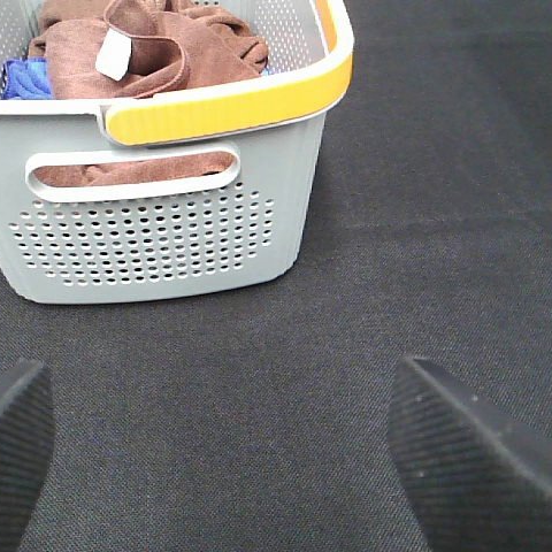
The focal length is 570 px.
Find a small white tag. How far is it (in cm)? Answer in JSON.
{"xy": [113, 53], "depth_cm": 45.0}
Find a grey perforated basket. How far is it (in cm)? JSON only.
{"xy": [153, 230], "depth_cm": 36.3}
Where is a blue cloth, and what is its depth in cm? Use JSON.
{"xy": [30, 79], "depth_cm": 49.2}
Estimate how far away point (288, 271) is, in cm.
44.6
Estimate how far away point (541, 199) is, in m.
0.492
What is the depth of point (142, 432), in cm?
36.3
